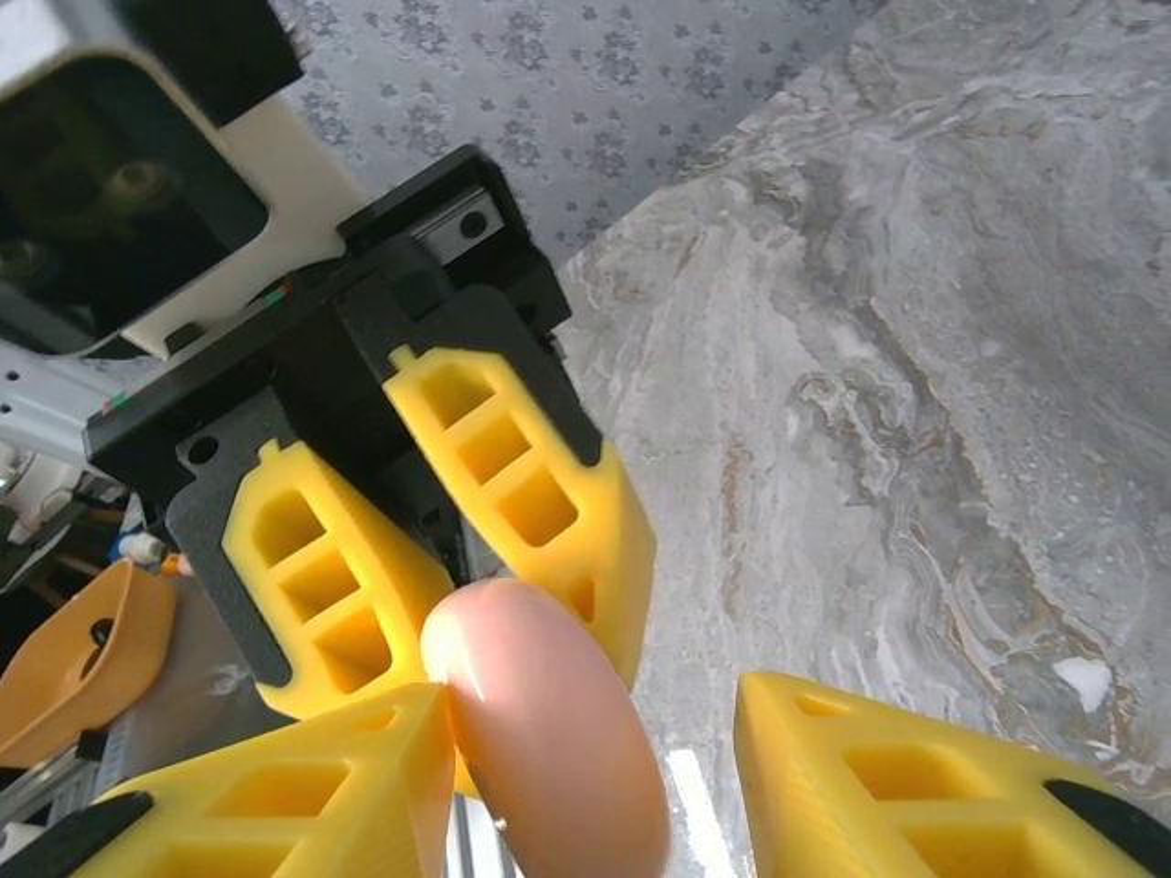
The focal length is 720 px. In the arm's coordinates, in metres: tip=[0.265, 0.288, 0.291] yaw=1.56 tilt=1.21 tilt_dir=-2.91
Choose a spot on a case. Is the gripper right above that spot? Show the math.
Case: at (549, 732)
Going straight down, the gripper lands at: (596, 710)
Gap right in the picture ≈ -0.002 m
Gap up in the picture ≈ -0.004 m
Picture right, in the arm's axes = (cos(yaw), sin(yaw)) = (cos(1.56), sin(1.56)) = (0.011, 1.000)
Picture up, in the arm's axes = (-sin(yaw), cos(yaw)) = (-1.000, 0.011)
Move = gap right × picture right + gap up × picture up = -0.002 × (0.011, 1.000) + (-0.004) × (-1.000, 0.011) = (0.004, -0.002) m
Target = tip + move = (0.265, 0.288) + (0.004, -0.002) = (0.269, 0.286) m
Distance to move = √(0.004² + (-0.002)²) = 0.004 m
Lined up (within 0.02 m)? 0.004 < 0.02, so yes
